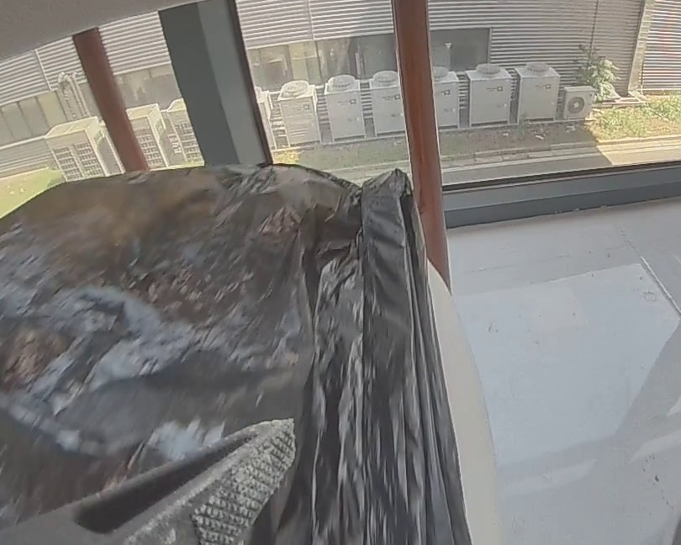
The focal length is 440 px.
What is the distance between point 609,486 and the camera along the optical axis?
526 millimetres

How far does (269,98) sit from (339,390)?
2.452ft

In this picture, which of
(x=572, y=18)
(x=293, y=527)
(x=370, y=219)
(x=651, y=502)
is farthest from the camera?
(x=572, y=18)

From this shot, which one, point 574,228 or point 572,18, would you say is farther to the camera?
point 574,228

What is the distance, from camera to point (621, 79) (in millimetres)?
770

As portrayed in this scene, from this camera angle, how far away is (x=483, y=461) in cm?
22.4

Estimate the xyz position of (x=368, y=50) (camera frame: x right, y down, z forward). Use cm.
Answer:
(3.6, -42.1, 77.9)

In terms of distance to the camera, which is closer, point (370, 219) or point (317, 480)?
point (317, 480)

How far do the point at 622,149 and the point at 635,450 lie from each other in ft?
2.40

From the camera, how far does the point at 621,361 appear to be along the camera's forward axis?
0.66 m

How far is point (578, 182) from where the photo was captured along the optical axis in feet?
3.00

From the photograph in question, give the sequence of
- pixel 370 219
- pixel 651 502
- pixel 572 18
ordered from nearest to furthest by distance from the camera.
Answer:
pixel 370 219 < pixel 651 502 < pixel 572 18

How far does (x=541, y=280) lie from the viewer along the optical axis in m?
0.82

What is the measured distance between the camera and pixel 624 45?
716 mm

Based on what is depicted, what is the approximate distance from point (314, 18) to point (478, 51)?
0.33m

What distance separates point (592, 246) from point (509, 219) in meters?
0.20

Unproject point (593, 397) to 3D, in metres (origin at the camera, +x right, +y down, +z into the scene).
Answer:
(0.399, 0.218, 0.625)

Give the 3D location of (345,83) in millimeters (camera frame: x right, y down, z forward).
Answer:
(-4, -368, 828)

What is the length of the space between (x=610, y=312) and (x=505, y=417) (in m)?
0.31

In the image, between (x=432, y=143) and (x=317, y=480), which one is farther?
(x=432, y=143)

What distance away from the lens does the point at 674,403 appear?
57.3 cm

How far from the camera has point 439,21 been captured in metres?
0.73

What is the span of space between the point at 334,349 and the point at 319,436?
53 millimetres
